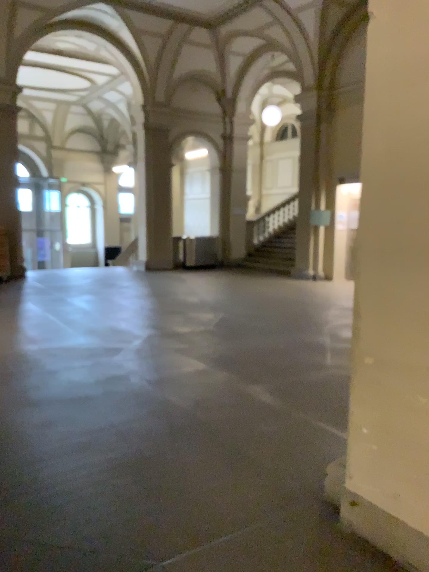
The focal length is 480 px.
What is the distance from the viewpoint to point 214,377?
4.71 metres

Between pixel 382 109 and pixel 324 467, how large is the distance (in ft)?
6.95

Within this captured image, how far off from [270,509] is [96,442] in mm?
1348

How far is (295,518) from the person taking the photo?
2.53 meters

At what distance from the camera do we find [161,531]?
2412mm

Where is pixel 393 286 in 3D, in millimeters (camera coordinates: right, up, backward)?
(781, -7, -2123)

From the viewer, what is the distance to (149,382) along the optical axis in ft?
15.0

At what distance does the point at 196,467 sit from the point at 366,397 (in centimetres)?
127

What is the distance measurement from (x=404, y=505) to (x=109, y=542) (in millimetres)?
1387

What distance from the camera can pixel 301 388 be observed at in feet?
14.5

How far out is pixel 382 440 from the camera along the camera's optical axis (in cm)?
223

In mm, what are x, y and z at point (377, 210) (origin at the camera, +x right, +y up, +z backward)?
(730, 334, -2178)

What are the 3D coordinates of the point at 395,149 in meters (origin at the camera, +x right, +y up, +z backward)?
(0.77, 0.58, -2.07)

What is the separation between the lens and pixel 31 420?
12.1 ft

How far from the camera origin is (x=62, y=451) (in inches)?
126

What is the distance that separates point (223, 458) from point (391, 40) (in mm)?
2534

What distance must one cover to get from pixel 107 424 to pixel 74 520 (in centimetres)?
116

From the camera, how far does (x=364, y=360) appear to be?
2293 mm
